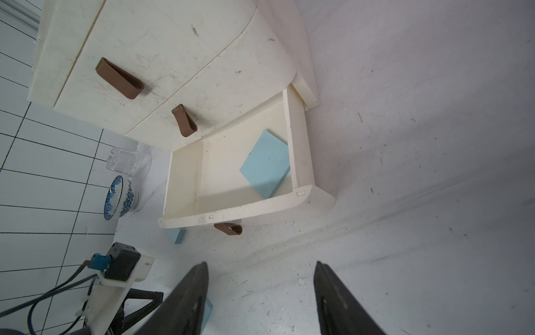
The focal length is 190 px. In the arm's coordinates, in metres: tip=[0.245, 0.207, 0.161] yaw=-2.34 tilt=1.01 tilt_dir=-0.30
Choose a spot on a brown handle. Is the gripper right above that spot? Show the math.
Brown handle: pixel (129, 85)
Spot straight below the gripper: (339, 262)
Gap right in the image ≈ -0.125 m
Gap up in the image ≈ 0.151 m
Image right, in the arm's axes = (cos(yaw), sin(yaw)) = (cos(-2.34), sin(-2.34)) = (-0.696, -0.718)
Image up, in the arm's axes = (-sin(yaw), cos(yaw)) = (0.718, -0.696)
Move = gap right * image right + gap up * image up = -0.125 * (-0.696, -0.718) + 0.151 * (0.718, -0.696) = (0.195, -0.015) m
New position = tip + move = (0.245, 0.207) + (0.195, -0.015) = (0.440, 0.192) m
Distance to move = sqrt(0.195^2 + (-0.015)^2) = 0.196 m
Lined up (within 0.02 m)? 0.196 >= 0.02, so no
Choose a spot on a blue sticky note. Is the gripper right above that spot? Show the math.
Blue sticky note: pixel (264, 169)
Spot straight below the gripper: (339, 262)
Gap right in the image ≈ -0.085 m
Gap up in the image ≈ 0.117 m
Image right, in the arm's axes = (cos(yaw), sin(yaw)) = (cos(-2.34), sin(-2.34)) = (-0.696, -0.718)
Image up, in the arm's axes = (-sin(yaw), cos(yaw)) = (0.718, -0.696)
Move = gap right * image right + gap up * image up = -0.085 * (-0.696, -0.718) + 0.117 * (0.718, -0.696) = (0.143, -0.020) m
New position = tip + move = (0.245, 0.207) + (0.143, -0.020) = (0.388, 0.187) m
Distance to move = sqrt(0.143^2 + (-0.020)^2) = 0.144 m
Lined up (within 0.02 m)? 0.144 >= 0.02, so no
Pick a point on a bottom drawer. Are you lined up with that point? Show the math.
Bottom drawer: pixel (210, 196)
Spot straight below the gripper: (339, 262)
Gap right in the image ≈ -0.211 m
Gap up in the image ≈ 0.098 m
Image right, in the arm's axes = (cos(yaw), sin(yaw)) = (cos(-2.34), sin(-2.34)) = (-0.696, -0.718)
Image up, in the arm's axes = (-sin(yaw), cos(yaw)) = (0.718, -0.696)
Move = gap right * image right + gap up * image up = -0.211 * (-0.696, -0.718) + 0.098 * (0.718, -0.696) = (0.217, 0.083) m
New position = tip + move = (0.245, 0.207) + (0.217, 0.083) = (0.462, 0.290) m
Distance to move = sqrt(0.217^2 + 0.083^2) = 0.232 m
Lined up (within 0.02 m)? 0.232 >= 0.02, so no
